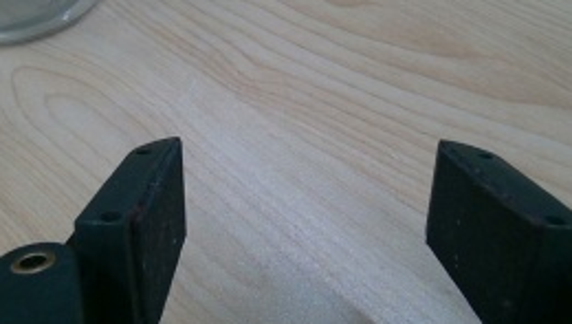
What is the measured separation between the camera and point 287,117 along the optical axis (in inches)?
6.54

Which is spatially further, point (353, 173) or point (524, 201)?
point (353, 173)

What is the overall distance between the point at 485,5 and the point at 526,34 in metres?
0.023

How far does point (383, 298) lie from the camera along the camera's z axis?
0.127 meters

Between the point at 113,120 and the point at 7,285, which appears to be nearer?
the point at 7,285

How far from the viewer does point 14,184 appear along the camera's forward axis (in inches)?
5.61

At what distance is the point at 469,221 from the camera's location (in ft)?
0.291

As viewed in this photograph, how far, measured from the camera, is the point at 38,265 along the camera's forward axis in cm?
6.6

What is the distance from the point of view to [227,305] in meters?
0.123

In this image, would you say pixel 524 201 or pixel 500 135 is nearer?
pixel 524 201

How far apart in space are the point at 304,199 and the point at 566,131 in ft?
0.320

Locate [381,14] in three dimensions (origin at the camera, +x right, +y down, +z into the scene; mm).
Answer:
(41, -64, 207)

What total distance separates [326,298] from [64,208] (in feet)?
0.262

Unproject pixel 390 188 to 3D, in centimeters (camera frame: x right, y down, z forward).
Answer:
(3.2, 0.8, 15.0)

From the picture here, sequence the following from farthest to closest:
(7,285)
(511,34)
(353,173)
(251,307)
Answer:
(511,34) → (353,173) → (251,307) → (7,285)

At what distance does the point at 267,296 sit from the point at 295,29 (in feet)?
0.377

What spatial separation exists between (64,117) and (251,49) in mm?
74

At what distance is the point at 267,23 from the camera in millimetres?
199

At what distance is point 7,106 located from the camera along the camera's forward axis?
6.37 inches

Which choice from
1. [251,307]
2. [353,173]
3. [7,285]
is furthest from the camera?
[353,173]

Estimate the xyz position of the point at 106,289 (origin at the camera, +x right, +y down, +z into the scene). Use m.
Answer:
(-0.027, 0.019, 0.071)

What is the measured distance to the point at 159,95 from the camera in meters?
0.169

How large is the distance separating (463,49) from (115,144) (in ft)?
0.456
